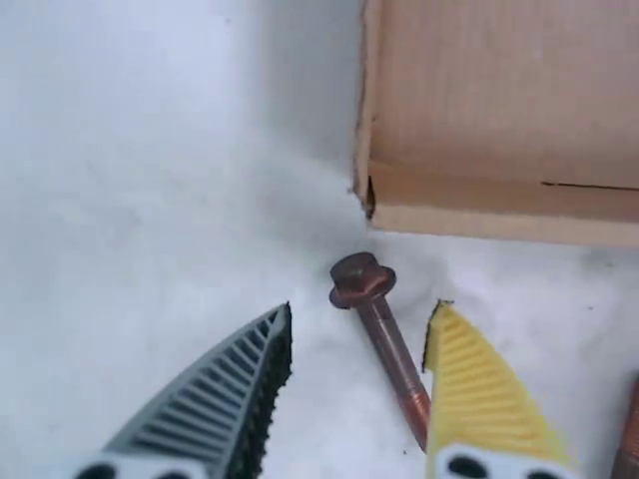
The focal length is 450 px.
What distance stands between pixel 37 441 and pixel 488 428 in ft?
0.510

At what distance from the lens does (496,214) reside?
3.81 inches

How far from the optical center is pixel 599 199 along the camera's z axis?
0.118 m

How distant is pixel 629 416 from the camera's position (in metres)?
0.147

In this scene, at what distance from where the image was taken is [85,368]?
0.152 metres

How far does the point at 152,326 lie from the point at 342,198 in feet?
0.246

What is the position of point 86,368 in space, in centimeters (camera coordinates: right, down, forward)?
(-7.9, 4.3, 15.2)

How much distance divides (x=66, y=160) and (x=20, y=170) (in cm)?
1.5

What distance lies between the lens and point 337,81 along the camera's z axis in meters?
0.128

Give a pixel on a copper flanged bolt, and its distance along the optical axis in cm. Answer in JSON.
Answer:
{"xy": [383, 340], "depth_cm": 14.0}

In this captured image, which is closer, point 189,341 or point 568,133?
point 568,133

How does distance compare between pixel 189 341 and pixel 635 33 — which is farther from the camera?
pixel 189 341

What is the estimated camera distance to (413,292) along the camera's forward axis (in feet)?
0.467

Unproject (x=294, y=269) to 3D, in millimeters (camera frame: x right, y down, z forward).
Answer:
(-8, 9, 142)

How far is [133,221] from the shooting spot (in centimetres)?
13.9

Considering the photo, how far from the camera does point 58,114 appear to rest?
0.132 meters

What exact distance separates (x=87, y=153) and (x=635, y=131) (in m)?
0.157
